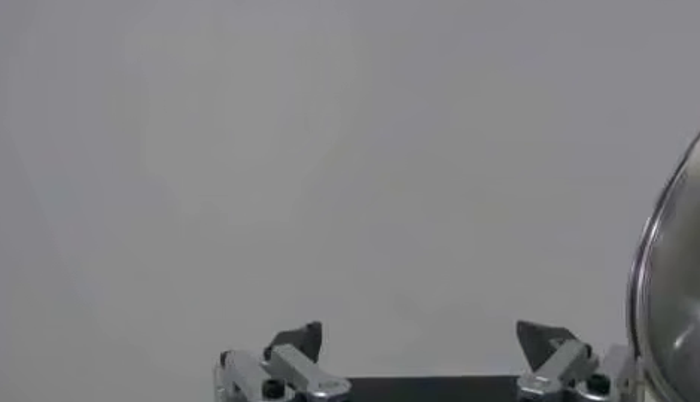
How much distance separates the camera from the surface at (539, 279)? Approx. 21.1 in
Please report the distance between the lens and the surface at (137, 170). Approx. 23.2 in
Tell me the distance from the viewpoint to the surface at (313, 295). Approx. 22.9 in
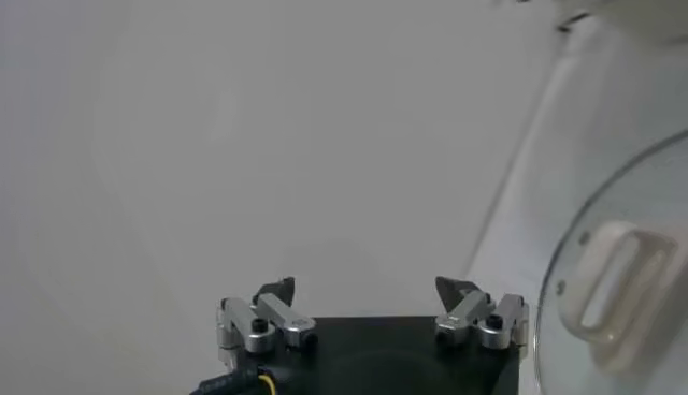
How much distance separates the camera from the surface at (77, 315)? Approx. 25.5 in
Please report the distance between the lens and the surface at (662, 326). Approx. 9.9 in
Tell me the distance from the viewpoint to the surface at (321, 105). Approx. 23.4 in
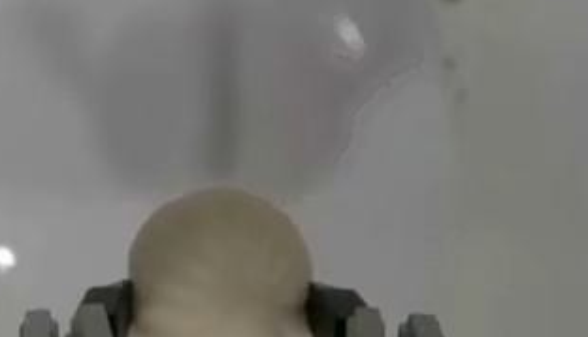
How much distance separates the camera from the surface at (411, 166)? Approx. 13.8 in
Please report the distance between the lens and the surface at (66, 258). Approx. 11.9 in
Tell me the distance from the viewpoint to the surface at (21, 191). Approx. 11.5 in
